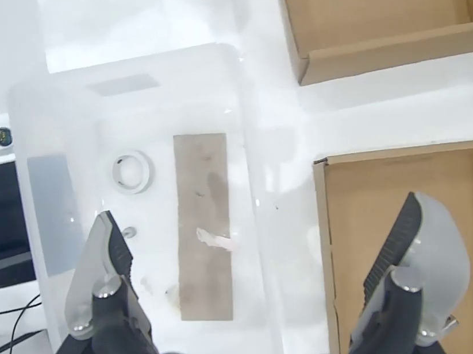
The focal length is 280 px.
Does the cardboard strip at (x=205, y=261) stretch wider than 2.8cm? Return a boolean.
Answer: true
